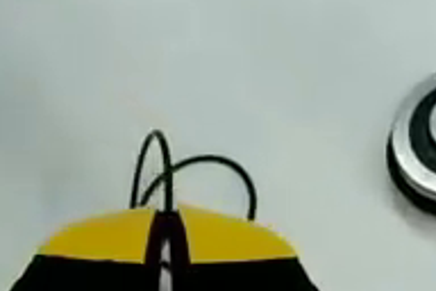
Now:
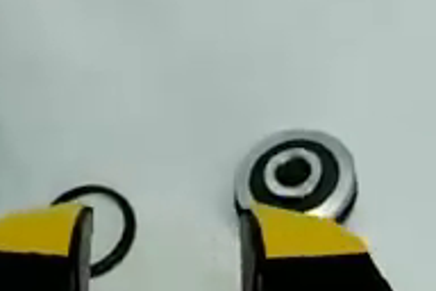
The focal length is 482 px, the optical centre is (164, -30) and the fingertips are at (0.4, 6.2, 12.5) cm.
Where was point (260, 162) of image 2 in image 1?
[422, 108]
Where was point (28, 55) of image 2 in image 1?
[105, 17]
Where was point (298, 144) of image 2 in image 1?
out of view
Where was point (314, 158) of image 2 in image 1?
out of view
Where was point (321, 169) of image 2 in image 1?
out of view
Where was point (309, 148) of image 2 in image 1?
out of view
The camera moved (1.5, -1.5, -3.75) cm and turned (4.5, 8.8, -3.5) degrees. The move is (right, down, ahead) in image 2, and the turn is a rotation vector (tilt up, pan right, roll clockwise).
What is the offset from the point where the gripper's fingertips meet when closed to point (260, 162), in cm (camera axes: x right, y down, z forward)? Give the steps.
In image 1: (422, 108)
Lens distortion: too large to triangulate
Estimated depth ≈ 15.8 cm
Right of the camera ≈ 3.4 cm
Down from the camera ≈ 6.8 cm
From the fingertips = (right, down, depth) − fingertips = (3.4, 6.8, 15.8) − (0.4, 6.2, 12.5) = (3.0, 0.6, 3.3) cm
Between the fingers? no
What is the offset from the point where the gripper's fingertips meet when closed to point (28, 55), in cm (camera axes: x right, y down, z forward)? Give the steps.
In image 1: (105, 17)
Lens distortion: too large to triangulate
Estimated depth ≈ 29.6 cm
Right of the camera ≈ -8.7 cm
Down from the camera ≈ 5.5 cm
From the fingertips = (right, down, depth) − fingertips = (-8.7, 5.5, 29.6) − (0.4, 6.2, 12.5) = (-9.1, -0.7, 17.1) cm
Between the fingers? no
